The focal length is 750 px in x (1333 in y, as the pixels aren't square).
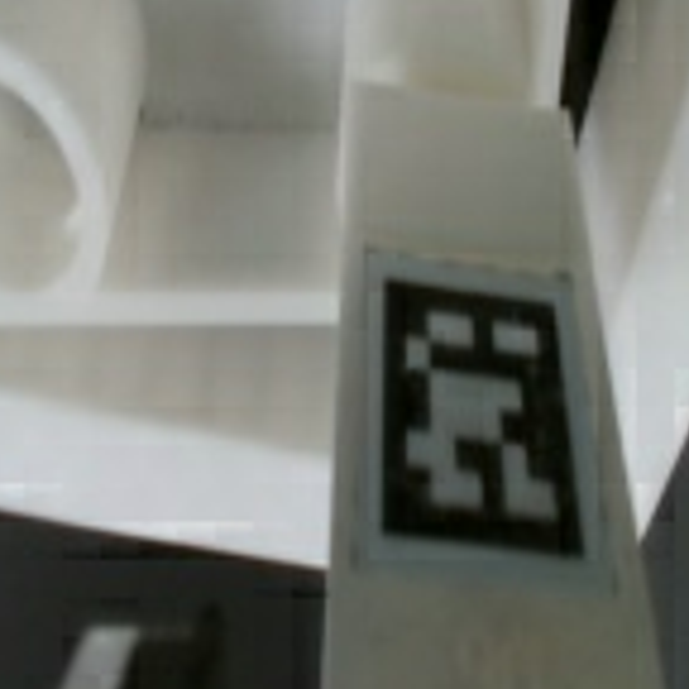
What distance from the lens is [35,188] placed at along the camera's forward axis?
5.44 inches

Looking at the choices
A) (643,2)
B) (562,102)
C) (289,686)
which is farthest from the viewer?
(289,686)

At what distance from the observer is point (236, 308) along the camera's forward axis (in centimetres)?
13.0

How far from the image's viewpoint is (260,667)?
0.763 ft

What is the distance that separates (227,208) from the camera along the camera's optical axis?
136 millimetres

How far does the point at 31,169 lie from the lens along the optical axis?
0.140 m

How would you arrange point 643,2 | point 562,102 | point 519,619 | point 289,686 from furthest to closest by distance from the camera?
1. point 289,686
2. point 562,102
3. point 643,2
4. point 519,619

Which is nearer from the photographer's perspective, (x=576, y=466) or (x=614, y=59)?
(x=576, y=466)

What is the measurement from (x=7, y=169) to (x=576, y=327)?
102 millimetres

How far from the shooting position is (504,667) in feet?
0.210

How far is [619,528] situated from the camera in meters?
0.071

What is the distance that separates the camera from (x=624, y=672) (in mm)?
64

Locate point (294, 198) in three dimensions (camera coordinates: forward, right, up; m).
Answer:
(0.136, -0.009, 0.015)

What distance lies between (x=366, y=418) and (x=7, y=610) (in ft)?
0.593

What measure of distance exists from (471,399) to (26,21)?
0.246ft

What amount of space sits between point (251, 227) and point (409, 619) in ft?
0.250

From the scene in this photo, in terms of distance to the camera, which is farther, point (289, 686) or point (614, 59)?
point (289, 686)

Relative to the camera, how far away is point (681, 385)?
0.431 ft

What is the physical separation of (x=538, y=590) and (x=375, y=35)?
0.064 metres

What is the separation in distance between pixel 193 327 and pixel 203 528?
23mm

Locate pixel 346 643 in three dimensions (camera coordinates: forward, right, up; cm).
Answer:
(6.5, 0.0, -1.4)

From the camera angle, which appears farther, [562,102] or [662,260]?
[562,102]

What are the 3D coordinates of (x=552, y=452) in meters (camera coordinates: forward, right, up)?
(0.074, 0.021, -0.006)
